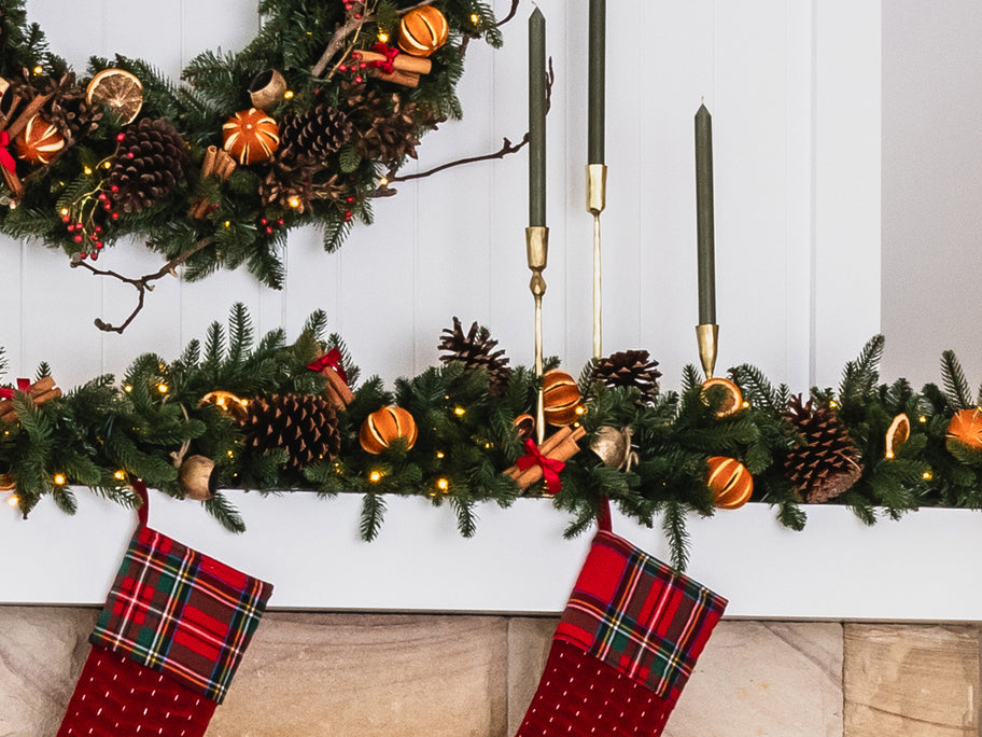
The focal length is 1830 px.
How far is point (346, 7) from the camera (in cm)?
200.4
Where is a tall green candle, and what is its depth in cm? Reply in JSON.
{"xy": [537, 119], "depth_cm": 193.6}
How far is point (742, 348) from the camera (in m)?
2.138
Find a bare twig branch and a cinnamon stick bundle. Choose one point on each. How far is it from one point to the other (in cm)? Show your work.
Bare twig branch: at (488, 156), depth ~ 207.8 cm
Cinnamon stick bundle: at (550, 450), depth ~ 188.9 cm
Offset across the image ~ 31.1 cm
Depth offset = 207.8 - 188.9 = 18.9 cm
Distance = sqrt(offset across the image**2 + depth offset**2) = sqrt(31.1**2 + 18.9**2) = 36.4 cm
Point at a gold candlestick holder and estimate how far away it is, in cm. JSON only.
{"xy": [537, 291], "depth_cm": 195.7}
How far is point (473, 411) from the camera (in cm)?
191.7
